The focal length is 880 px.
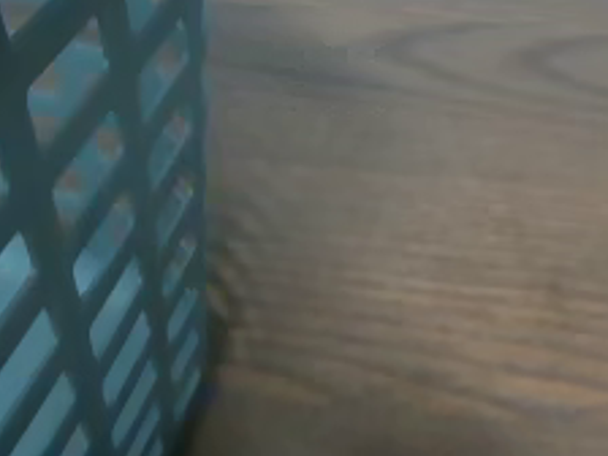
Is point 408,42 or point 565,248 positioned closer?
point 565,248

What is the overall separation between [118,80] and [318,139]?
290 millimetres

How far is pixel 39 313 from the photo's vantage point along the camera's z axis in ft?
0.61

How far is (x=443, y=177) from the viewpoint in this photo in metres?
0.45

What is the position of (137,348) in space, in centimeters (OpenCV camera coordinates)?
(-4.5, 3.3, 24.9)

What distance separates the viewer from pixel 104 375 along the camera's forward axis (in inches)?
8.96

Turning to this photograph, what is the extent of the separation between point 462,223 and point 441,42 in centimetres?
15.2

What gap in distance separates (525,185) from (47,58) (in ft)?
1.08

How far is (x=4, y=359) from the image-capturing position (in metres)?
0.17

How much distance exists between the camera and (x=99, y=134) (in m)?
0.20

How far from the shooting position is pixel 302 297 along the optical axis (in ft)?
1.31

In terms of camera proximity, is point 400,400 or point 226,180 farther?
point 226,180

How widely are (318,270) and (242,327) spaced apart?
46 mm

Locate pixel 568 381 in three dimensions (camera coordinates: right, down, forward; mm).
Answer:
(112, 65, 362)

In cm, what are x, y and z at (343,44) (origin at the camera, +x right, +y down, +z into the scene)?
(2.5, -10.9, 53.2)

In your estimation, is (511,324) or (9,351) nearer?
(9,351)

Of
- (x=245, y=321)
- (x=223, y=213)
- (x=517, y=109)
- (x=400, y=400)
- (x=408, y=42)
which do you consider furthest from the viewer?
(x=408, y=42)

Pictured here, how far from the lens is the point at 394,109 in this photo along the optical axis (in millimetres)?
488

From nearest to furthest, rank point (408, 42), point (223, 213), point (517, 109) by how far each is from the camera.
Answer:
point (223, 213), point (517, 109), point (408, 42)

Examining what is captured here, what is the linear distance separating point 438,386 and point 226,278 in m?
0.11

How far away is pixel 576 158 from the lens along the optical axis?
0.46 meters

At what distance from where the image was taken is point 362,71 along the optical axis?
0.51 metres

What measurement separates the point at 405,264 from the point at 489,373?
0.07 metres
